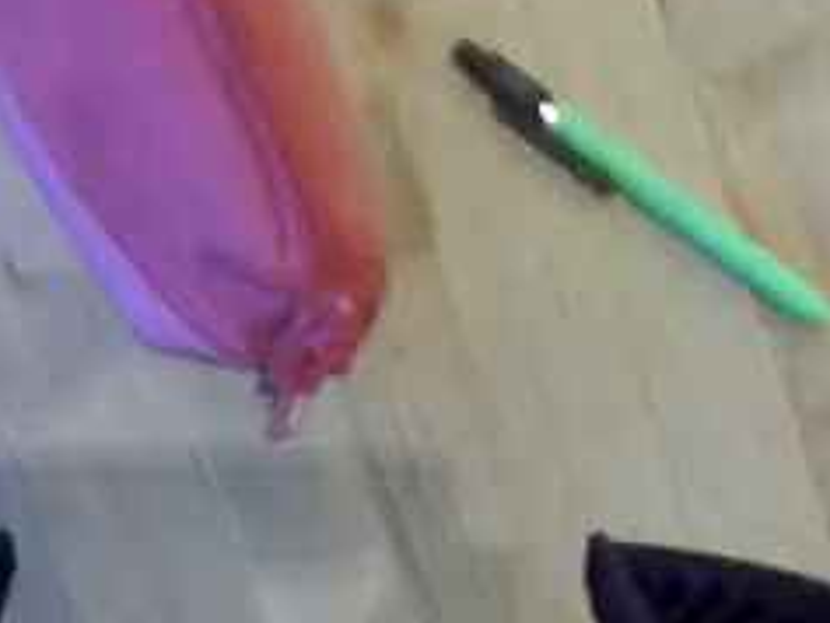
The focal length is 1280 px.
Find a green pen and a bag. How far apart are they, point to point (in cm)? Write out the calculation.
Green pen: pixel (656, 190), depth ≈ 38.6 cm
Bag: pixel (138, 89), depth ≈ 28.8 cm
Difference in the image plane ≈ 14.5 cm
Depth difference = 38.6 - 28.8 = 9.8 cm
Distance = sqrt(difference in the image plane^2 + depth difference^2) = sqrt(14.5^2 + 9.8^2) = 17.5 cm
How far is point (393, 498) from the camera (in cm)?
38.5
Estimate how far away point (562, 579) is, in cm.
39.8
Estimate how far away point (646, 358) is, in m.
0.397
